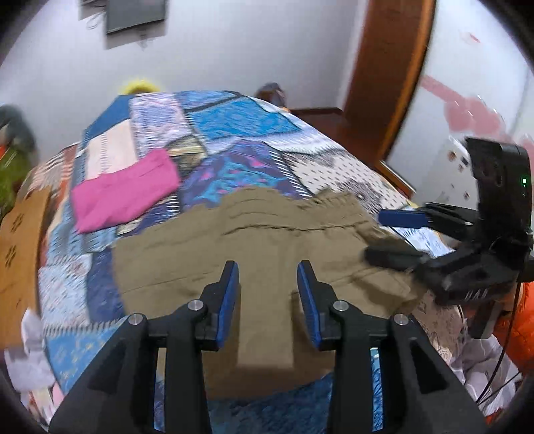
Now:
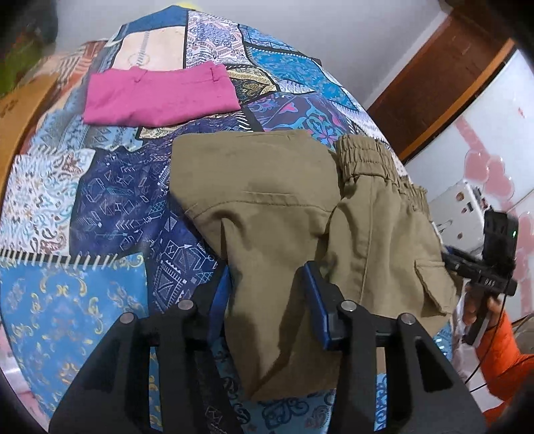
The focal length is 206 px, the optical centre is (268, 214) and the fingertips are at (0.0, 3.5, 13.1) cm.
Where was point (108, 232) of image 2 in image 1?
[109, 307]
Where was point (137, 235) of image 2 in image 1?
[124, 306]
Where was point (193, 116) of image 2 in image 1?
[149, 205]
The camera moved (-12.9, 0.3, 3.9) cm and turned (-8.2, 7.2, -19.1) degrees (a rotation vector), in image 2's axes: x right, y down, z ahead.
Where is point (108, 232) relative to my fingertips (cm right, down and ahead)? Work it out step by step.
Same point in image 1: (109, 307)
Lens distortion: too large to triangulate
Estimated depth ≈ 14.0 cm
Right of the camera ≈ -14.0 cm
Down from the camera ≈ 1.5 cm
From the fingertips = (right, down, depth) − fingertips = (-14.0, 1.5, 14.0) − (0.0, 3.5, 13.1) = (-14.0, -2.0, 0.9) cm
Between the fingers? no
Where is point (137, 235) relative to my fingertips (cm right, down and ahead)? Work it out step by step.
Same point in image 1: (124, 306)
Lens distortion: too large to triangulate
Estimated depth ≈ 14.7 cm
Right of the camera ≈ -11.1 cm
Down from the camera ≈ 1.8 cm
From the fingertips = (right, down, depth) − fingertips = (-11.1, 1.8, 14.7) − (0.0, 3.5, 13.1) = (-11.1, -1.7, 1.6) cm
Between the fingers? no
